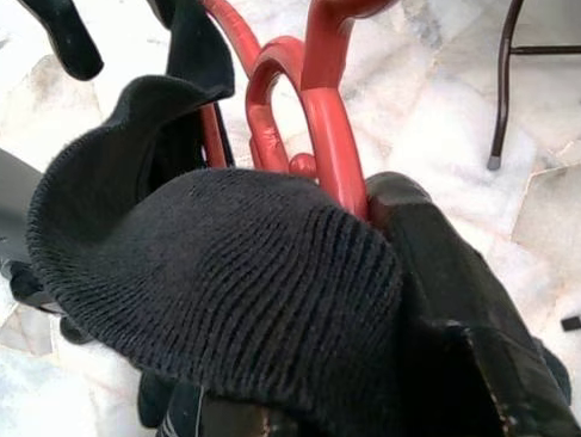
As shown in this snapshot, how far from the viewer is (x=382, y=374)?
6.0 cm

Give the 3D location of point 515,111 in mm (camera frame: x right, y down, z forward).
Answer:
(505, -239, 1056)

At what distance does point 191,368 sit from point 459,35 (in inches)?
48.90

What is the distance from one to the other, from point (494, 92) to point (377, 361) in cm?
115.1

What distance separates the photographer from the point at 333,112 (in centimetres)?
8.3

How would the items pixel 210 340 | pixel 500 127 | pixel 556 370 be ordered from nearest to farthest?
pixel 210 340
pixel 556 370
pixel 500 127

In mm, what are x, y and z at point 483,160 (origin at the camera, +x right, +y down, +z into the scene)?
(408, -122, 997)

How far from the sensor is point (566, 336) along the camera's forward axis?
2.840ft

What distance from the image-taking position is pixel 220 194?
0.239 ft

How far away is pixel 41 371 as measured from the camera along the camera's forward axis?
0.78m

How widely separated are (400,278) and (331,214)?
0.041ft

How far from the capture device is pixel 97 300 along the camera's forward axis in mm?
67

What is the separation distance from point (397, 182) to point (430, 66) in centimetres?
110.4

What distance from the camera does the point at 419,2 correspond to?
3.832ft

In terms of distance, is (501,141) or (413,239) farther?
(501,141)

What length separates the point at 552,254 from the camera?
3.039 ft

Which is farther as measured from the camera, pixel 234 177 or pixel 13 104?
pixel 13 104

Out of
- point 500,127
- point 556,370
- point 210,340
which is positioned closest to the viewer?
point 210,340

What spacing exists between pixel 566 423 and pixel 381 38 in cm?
115.0

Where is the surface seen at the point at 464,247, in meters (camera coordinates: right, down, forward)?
(0.024, 0.004, 0.066)

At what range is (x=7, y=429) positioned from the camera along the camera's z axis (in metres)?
0.74

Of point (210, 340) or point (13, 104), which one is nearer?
point (210, 340)

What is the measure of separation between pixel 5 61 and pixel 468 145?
0.97 m
